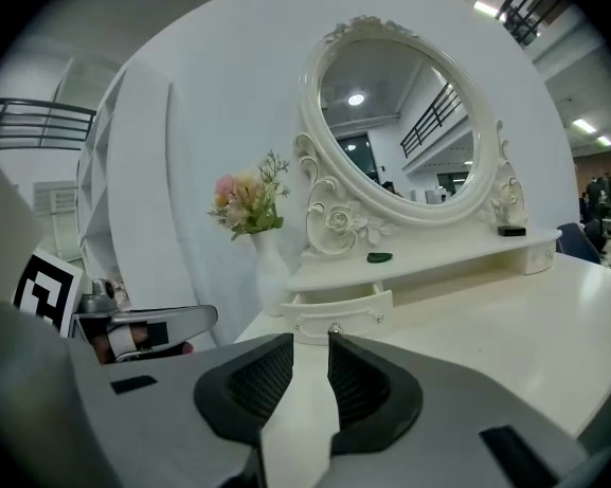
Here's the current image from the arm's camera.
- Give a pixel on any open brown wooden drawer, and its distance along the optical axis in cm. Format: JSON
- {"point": null, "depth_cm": null}
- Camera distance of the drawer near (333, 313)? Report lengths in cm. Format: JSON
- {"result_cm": 21.2}
